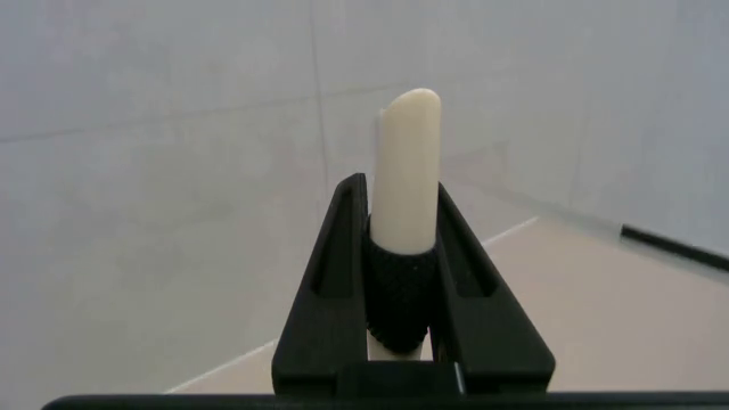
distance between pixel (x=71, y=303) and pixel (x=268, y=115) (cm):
32.0
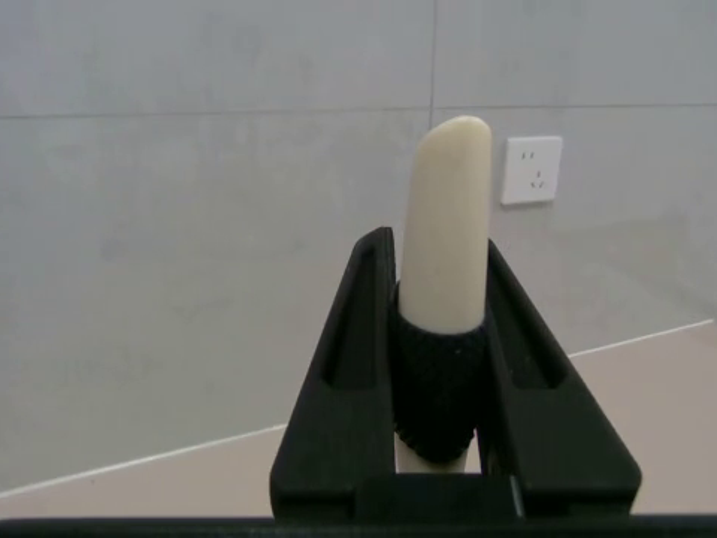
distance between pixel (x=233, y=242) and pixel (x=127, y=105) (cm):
16.7
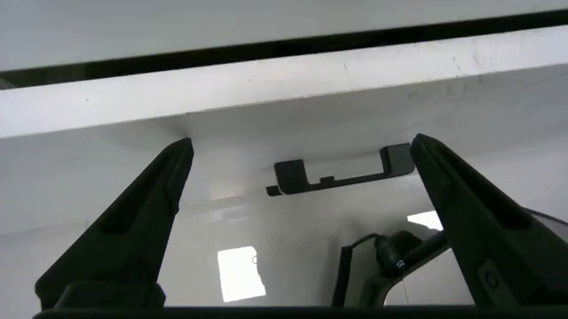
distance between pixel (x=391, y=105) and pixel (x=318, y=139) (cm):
4.6
